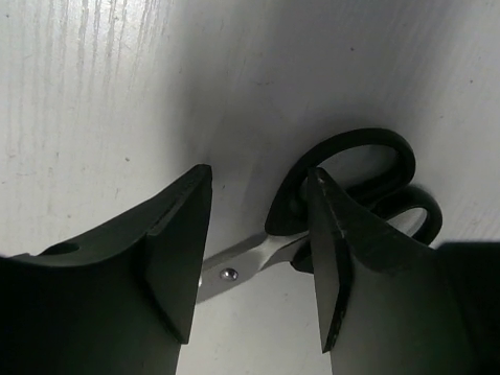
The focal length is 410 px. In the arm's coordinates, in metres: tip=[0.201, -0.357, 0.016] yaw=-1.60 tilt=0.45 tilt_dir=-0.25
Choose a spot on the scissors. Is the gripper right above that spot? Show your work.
Scissors: at (388, 195)
Where the gripper would land: (257, 171)
Gap right in the picture ~ 0.050 m
Gap up in the picture ~ -0.013 m
Picture right, in the arm's axes = (cos(yaw), sin(yaw)) = (cos(-1.60), sin(-1.60)) = (-0.029, -1.000)
Picture up, in the arm's axes = (-sin(yaw), cos(yaw)) = (1.000, -0.029)
Move = gap right * picture right + gap up * picture up = 0.050 * (-0.029, -1.000) + (-0.013) * (1.000, -0.029) = (-0.014, -0.050) m
New position = tip + move = (0.201, -0.357) + (-0.014, -0.050) = (0.187, -0.407) m
Distance to move = sqrt((-0.014)**2 + (-0.050)**2) = 0.052 m
Lined up (within 0.02 m)? 0.052 >= 0.02, so no
